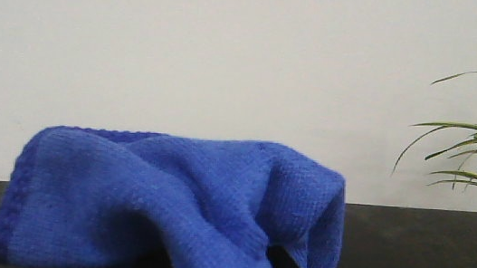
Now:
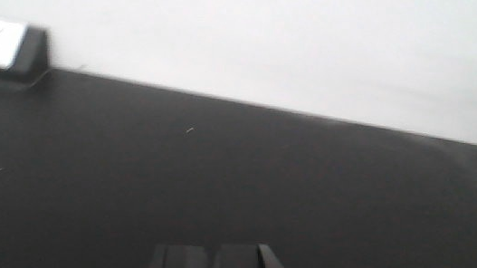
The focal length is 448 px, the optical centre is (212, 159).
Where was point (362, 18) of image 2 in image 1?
[247, 104]
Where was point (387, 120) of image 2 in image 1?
hidden
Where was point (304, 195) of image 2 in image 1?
hidden
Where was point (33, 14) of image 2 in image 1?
out of view
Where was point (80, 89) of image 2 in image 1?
out of view
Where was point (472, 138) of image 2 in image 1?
[363, 197]
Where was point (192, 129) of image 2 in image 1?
hidden
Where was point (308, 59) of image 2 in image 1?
hidden
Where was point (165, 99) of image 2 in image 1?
hidden
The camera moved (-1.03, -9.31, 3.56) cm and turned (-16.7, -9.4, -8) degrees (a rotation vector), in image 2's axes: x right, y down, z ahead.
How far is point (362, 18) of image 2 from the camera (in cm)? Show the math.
Same point in image 1: (247, 104)
Lens distortion: small
Corrected for the turn = (247, 104) rotated by (16.7, 9.4, 8) degrees = (347, -30)
Parallax in y = -30 − 18 = -48 px
Pixels from centre = -30 − 159 = -189 px
Depth = (focal length × move down − pixels from centre × move ahead) / parallax = (448 × (-9.31) − (-189) × 3.56) / (-48) = (-4170.88 − (-672.84)) / (-48) = -3498.04 / (-48) = 72.9 cm
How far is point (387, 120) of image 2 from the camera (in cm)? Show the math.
Same point in image 1: hidden, so can't triangulate
Depth ≈ 82.7 cm
